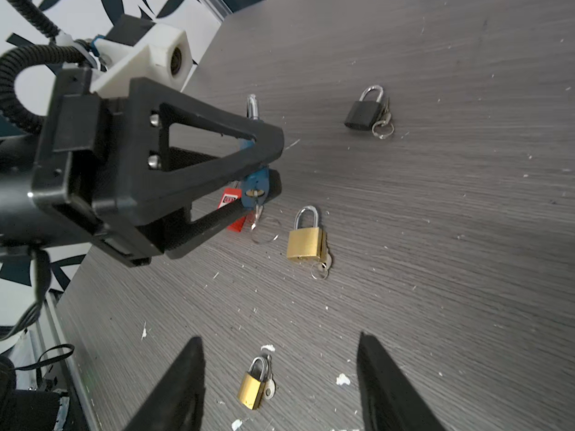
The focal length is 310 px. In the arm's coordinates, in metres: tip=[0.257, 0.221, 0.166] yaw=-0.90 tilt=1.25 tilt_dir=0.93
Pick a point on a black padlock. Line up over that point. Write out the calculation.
Black padlock: at (368, 110)
Going straight down, the gripper lands at: (436, 399)
Error right in the picture ~ 0.011 m (measured in the arm's xy plane; from this camera angle, the point appears left of the landing spot)
Error up in the picture ~ 0.234 m
Picture right, in the arm's axes = (cos(yaw), sin(yaw)) = (cos(-0.90), sin(-0.90)) = (0.622, -0.783)
Picture up, in the arm's axes = (-sin(yaw), cos(yaw)) = (0.783, 0.622)
Move = error right * picture right + error up * picture up = 0.011 * (0.622, -0.783) + 0.234 * (0.783, 0.622) = (0.190, 0.137) m
New position = tip + move = (0.257, 0.221) + (0.190, 0.137) = (0.447, 0.358) m
Distance to move = sqrt(0.190**2 + 0.137**2) = 0.234 m
Lined up before moving (within 0.02 m)? 0.234 >= 0.02, so no
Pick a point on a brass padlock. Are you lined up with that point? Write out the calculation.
Brass padlock: at (251, 391)
Going straight down, the gripper lands at: (436, 399)
Error right in the picture ~ -0.143 m
Error up in the picture ~ 0.015 m
Picture right, in the arm's axes = (cos(yaw), sin(yaw)) = (cos(-0.90), sin(-0.90)) = (0.622, -0.783)
Picture up, in the arm's axes = (-sin(yaw), cos(yaw)) = (0.783, 0.622)
Move = error right * picture right + error up * picture up = -0.143 * (0.622, -0.783) + 0.015 * (0.783, 0.622) = (-0.077, 0.121) m
New position = tip + move = (0.257, 0.221) + (-0.077, 0.121) = (0.180, 0.342) m
Distance to move = sqrt((-0.077)**2 + 0.121**2) = 0.143 m
Lined up (within 0.02 m)? 0.143 >= 0.02, so no
